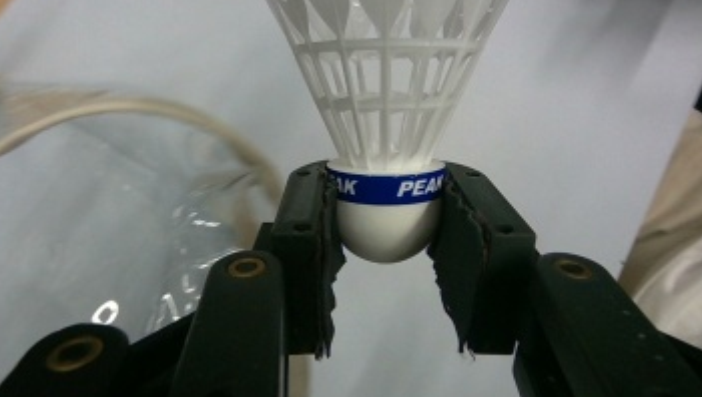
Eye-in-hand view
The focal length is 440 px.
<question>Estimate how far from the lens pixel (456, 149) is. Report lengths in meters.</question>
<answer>About 0.321 m from the camera.</answer>
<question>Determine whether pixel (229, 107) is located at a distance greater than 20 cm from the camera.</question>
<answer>yep</answer>
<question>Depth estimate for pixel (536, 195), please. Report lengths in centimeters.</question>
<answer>Estimated at 31.8 cm.</answer>
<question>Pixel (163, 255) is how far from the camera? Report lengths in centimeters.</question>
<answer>Looks like 29.6 cm.</answer>
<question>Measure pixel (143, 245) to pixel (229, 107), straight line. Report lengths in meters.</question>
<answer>Close to 0.116 m.</answer>
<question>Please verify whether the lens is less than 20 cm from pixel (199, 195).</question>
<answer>nope</answer>
